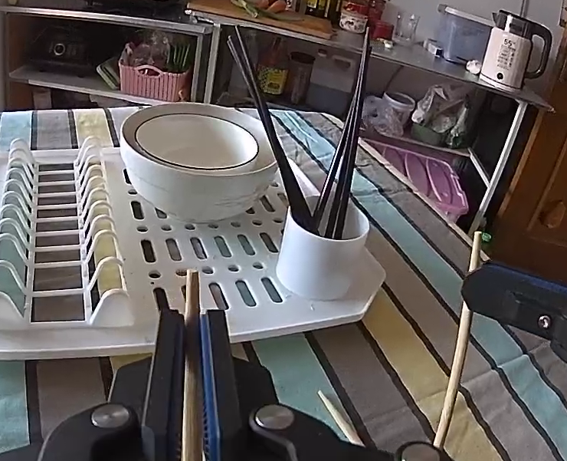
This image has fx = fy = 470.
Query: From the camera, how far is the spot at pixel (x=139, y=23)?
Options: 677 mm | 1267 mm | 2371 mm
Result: 1267 mm
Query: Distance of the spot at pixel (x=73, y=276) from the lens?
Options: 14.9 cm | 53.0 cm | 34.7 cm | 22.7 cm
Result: 34.7 cm
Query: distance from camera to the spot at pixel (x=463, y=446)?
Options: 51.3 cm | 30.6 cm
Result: 30.6 cm
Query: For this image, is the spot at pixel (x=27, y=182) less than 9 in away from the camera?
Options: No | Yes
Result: No
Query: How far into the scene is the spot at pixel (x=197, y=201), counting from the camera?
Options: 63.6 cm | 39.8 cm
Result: 39.8 cm
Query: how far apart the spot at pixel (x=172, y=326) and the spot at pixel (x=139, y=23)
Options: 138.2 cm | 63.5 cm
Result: 138.2 cm
